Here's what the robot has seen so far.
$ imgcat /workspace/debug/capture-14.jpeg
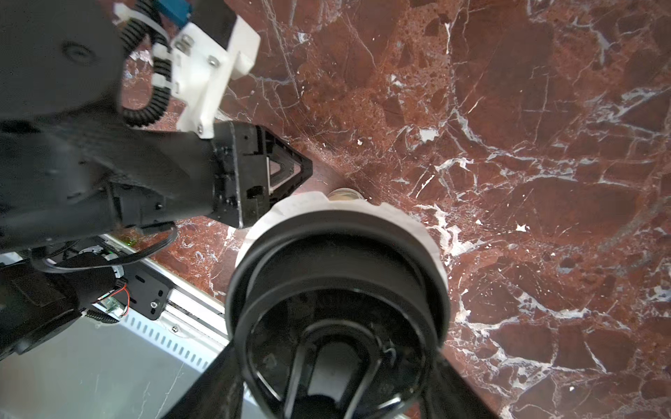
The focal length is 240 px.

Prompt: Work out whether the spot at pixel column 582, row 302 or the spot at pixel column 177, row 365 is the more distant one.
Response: The spot at pixel column 177, row 365.

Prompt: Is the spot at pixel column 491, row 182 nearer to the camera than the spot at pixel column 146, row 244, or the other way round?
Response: The spot at pixel column 491, row 182.

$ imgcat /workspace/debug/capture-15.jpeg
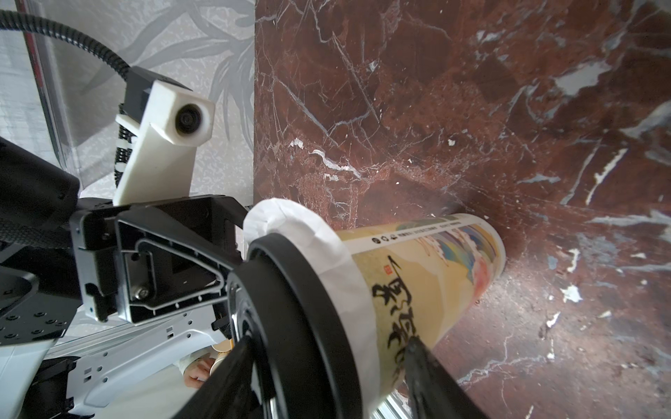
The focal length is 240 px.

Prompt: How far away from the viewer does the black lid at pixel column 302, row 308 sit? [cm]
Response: Approximately 8.0 cm.

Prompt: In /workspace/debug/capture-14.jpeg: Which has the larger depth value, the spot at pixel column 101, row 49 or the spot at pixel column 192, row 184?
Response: The spot at pixel column 192, row 184.

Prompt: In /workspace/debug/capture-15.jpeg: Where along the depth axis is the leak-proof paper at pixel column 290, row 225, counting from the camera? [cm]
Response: Approximately 9.5 cm.

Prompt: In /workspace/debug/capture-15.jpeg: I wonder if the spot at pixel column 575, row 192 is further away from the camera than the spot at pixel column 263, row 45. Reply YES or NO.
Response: NO.

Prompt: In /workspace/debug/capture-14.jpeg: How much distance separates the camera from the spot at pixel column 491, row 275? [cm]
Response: Approximately 30.3 cm.

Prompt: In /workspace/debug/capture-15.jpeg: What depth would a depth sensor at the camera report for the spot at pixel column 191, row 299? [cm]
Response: Approximately 13.9 cm.

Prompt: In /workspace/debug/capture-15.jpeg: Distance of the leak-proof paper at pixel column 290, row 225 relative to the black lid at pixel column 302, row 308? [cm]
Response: Approximately 3.0 cm.

